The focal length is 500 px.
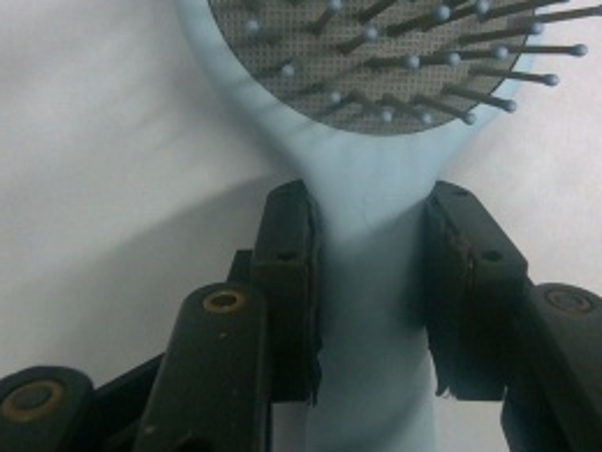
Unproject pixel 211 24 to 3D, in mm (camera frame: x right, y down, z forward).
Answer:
(-14, -33, 80)

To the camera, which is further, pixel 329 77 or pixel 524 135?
pixel 524 135

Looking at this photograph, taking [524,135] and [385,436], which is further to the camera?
[524,135]

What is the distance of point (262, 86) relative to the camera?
0.081 metres

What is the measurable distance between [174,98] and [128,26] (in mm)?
18

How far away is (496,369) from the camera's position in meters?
0.075

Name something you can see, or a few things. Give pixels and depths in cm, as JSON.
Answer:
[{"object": "handle", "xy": [373, 311], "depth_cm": 8.8}]

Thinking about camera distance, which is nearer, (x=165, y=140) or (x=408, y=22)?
(x=408, y=22)

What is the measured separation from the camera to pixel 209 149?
4.20 inches

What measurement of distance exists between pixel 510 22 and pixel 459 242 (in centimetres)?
3.8

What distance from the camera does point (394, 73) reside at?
81 mm

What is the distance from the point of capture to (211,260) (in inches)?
4.27

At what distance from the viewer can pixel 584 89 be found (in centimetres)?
11.2

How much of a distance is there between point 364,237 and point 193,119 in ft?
0.150

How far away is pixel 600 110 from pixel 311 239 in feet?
0.263

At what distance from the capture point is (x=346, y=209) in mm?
87

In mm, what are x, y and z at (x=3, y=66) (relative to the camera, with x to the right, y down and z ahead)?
(-61, -33, 102)

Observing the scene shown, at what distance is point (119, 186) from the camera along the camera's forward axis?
0.106 metres
